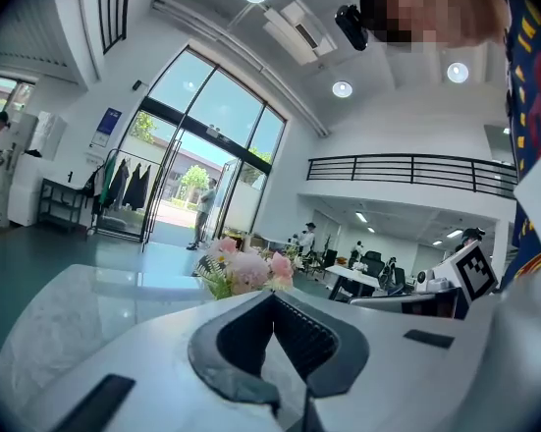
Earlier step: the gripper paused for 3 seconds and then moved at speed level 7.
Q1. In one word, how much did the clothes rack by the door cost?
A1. Unknown

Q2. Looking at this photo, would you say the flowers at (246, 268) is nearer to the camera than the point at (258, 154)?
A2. yes

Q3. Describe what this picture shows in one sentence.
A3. A gripper is held over a white table with a bunch of pink flowers on it, inside a bright, high-ceilinged room with a large glass doorway.

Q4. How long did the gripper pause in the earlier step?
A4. 3 seconds

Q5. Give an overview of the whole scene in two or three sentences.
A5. The view looks past a dark gripper across a pale tabletop with pink flowers on it. Behind it is a tall, white-walled workspace with an open glass entrance, clothes hanging on a rack and an upper level with a black railing. A few people are in the background, near the doorway and the desks.

